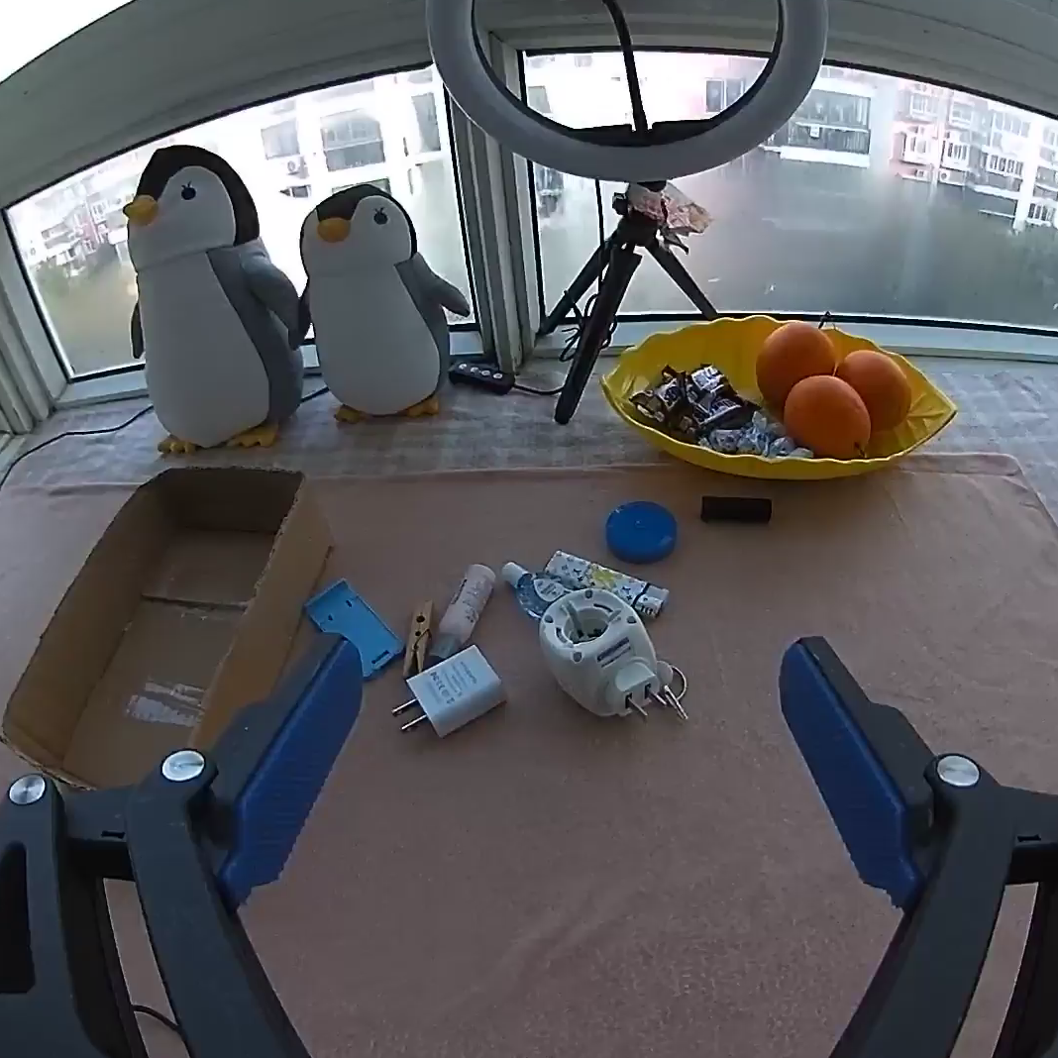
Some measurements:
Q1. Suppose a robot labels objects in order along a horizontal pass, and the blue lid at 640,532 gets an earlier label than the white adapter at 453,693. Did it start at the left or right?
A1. right

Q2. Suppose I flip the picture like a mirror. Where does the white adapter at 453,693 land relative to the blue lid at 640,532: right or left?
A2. right

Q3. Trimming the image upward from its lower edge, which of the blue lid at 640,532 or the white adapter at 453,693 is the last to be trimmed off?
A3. the blue lid

